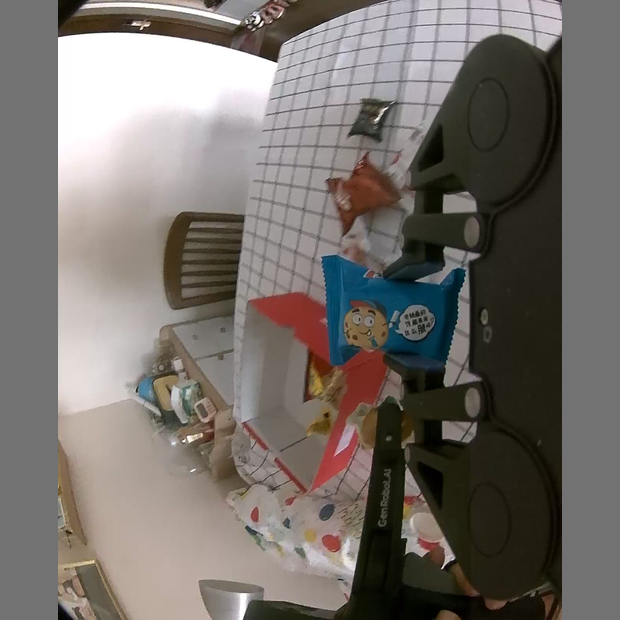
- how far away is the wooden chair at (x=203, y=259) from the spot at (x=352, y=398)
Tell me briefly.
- ~101.4 centimeters
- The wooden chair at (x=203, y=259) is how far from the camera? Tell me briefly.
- That's 113.2 centimeters.
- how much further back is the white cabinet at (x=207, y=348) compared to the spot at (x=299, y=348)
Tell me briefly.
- Around 53.6 centimeters deeper.
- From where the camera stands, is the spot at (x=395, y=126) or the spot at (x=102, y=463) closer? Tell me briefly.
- The spot at (x=395, y=126), it seems.
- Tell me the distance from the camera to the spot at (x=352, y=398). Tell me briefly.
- I'd estimate 34.3 centimeters.
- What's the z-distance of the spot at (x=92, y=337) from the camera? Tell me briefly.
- I'd say 91.0 centimeters.
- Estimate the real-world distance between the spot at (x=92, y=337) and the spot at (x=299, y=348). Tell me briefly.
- The distance is about 98.5 centimeters.
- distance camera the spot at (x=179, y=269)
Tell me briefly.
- The camera is 106.9 centimeters from the spot at (x=179, y=269).
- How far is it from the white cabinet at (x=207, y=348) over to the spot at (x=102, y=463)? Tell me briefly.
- Somewhere around 67.2 centimeters.
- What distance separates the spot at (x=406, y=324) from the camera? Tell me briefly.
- 12.3 centimeters.
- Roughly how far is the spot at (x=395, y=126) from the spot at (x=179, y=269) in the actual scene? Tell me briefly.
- I get 101.9 centimeters.
